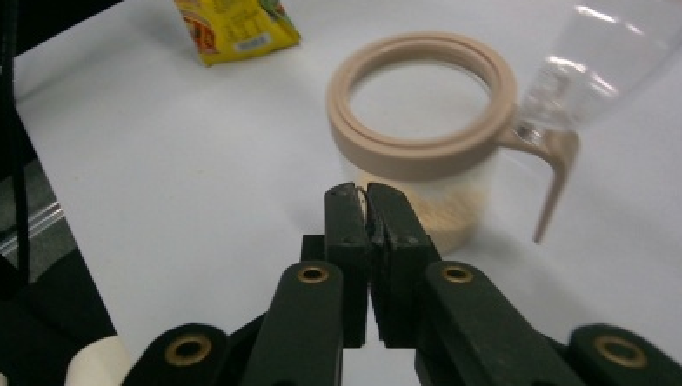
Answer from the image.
In this image, the depth of the surface at (300, 129) is roughly 293 millimetres.
Measured in 3D, the distance from the surface at (113, 129) to the surface at (300, 129) is 174 millimetres.
Measured from the camera, the surface at (120, 26) is 427 millimetres away.
